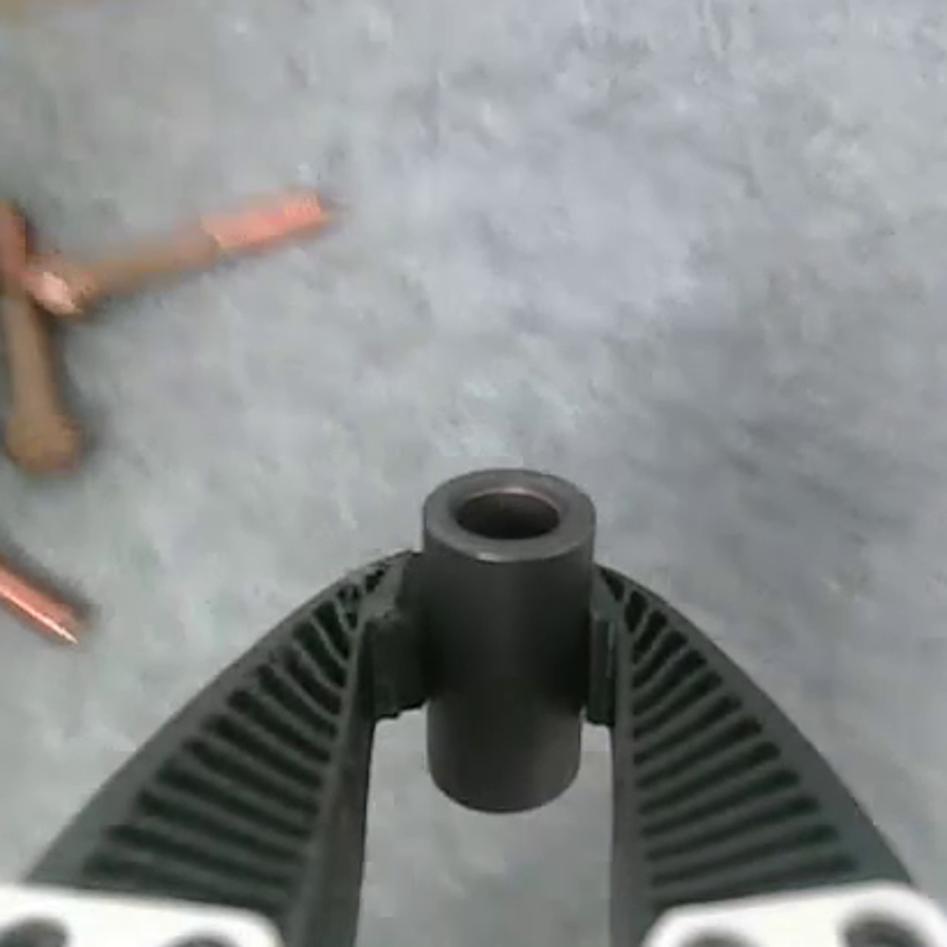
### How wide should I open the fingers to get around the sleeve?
0.021 m

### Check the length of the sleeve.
0.043 m

